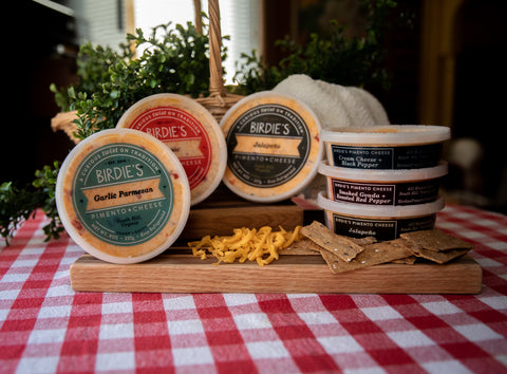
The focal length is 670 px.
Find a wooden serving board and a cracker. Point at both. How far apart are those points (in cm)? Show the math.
Wooden serving board: at (266, 276), depth: about 56.0 cm
Cracker: at (370, 256), depth: about 56.2 cm
Difference in the image plane: about 8.8 cm
Depth difference = 56.2 - 56.0 = 0.2 cm
Straight-line distance = sqrt(difference in the image plane^2 + depth difference^2) = sqrt(8.8^2 + 0.2^2) = 8.8 cm
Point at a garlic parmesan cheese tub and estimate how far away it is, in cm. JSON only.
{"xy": [123, 195], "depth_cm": 58.6}
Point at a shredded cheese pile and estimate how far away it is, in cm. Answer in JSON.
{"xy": [246, 245], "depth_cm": 59.2}
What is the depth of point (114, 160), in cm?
58.5
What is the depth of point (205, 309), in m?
0.534
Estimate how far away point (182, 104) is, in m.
0.649
